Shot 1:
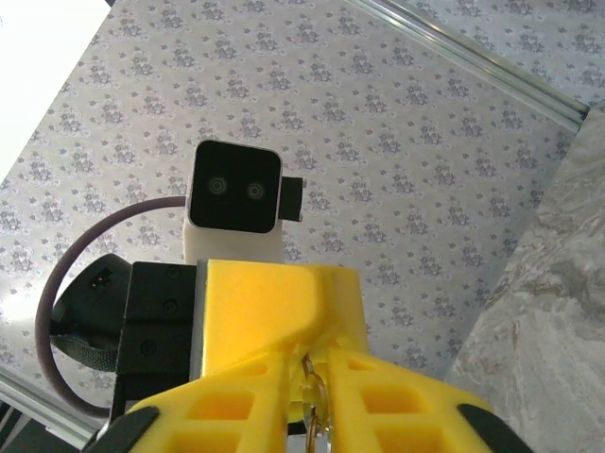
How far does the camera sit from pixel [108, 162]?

74.4 centimetres

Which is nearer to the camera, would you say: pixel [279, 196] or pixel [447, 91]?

Pixel [279, 196]

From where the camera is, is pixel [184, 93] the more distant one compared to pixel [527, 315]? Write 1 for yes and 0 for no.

1

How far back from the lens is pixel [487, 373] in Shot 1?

55.3 centimetres

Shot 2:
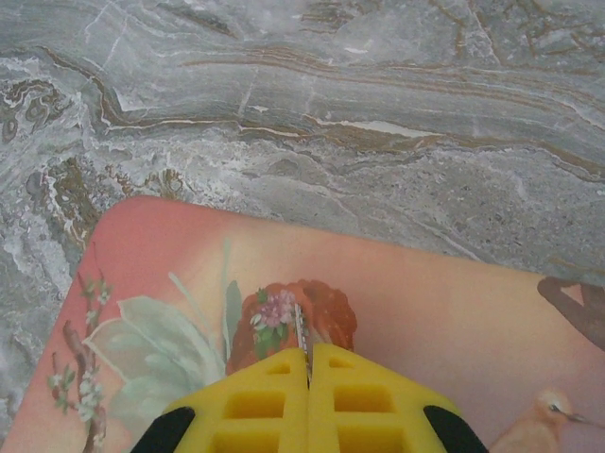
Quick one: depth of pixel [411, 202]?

19.7 centimetres

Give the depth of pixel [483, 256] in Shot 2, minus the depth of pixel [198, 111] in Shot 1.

-56.7 centimetres

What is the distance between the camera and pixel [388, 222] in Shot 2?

19.5 centimetres

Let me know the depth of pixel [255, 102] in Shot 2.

22.7 centimetres

